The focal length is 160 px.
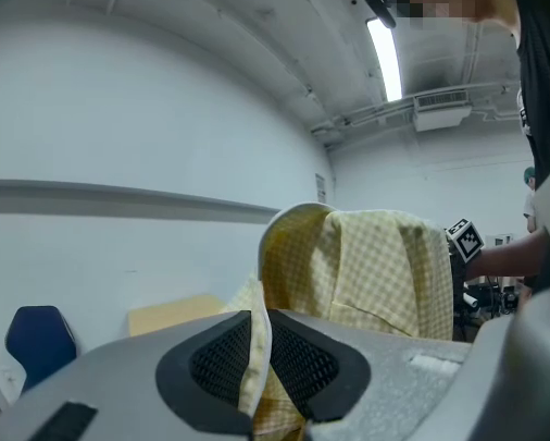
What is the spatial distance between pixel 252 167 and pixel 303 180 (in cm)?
103.1

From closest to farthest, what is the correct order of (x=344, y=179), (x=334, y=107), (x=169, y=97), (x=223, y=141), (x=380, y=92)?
(x=169, y=97)
(x=223, y=141)
(x=380, y=92)
(x=334, y=107)
(x=344, y=179)

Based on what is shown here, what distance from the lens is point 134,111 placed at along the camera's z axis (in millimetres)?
747

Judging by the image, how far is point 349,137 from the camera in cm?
314.9

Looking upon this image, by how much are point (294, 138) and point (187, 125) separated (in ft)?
5.340

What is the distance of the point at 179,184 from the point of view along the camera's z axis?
1.007m

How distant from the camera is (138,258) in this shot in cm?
85.1

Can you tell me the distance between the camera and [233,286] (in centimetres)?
141.9

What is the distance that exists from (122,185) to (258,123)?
58.65 inches

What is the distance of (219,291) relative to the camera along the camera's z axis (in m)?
1.299

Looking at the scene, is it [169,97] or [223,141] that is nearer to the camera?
[169,97]

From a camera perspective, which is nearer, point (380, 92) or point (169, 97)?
point (169, 97)

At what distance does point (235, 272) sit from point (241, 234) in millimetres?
368

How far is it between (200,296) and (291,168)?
1827mm

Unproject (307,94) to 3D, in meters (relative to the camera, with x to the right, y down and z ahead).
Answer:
(0.440, -1.639, 1.854)

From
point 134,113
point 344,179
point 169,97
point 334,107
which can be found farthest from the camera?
point 344,179

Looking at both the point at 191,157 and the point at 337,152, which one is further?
the point at 337,152

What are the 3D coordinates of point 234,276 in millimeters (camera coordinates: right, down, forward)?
(-373, 515, 1441)

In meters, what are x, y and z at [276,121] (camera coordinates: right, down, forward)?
(0.037, -1.298, 1.990)

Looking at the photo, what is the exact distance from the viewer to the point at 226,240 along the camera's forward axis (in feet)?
4.653

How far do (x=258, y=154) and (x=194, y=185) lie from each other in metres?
0.825

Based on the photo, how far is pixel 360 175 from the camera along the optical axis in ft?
9.975

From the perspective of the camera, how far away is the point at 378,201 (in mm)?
2828
